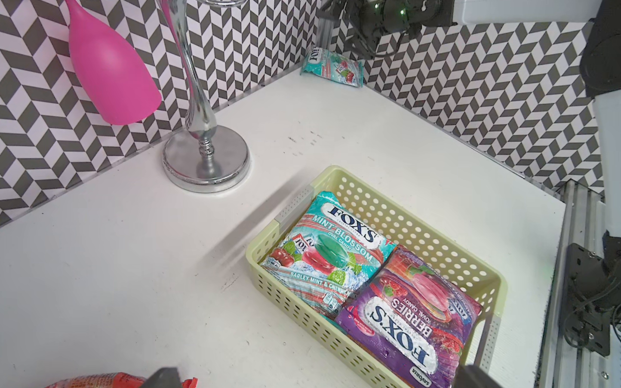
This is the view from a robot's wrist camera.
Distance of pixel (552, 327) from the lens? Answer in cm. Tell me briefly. Pixel (552, 327) sits about 44.8 cm away.
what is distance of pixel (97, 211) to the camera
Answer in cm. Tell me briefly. Looks like 42.5 cm.
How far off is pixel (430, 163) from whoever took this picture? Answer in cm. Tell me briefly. It's 63.3 cm away.
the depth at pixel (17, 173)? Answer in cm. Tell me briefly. Close to 38.1 cm.
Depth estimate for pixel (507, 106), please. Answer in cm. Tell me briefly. Its depth is about 67.9 cm.
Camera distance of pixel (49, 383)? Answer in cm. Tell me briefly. It's 29.5 cm away.
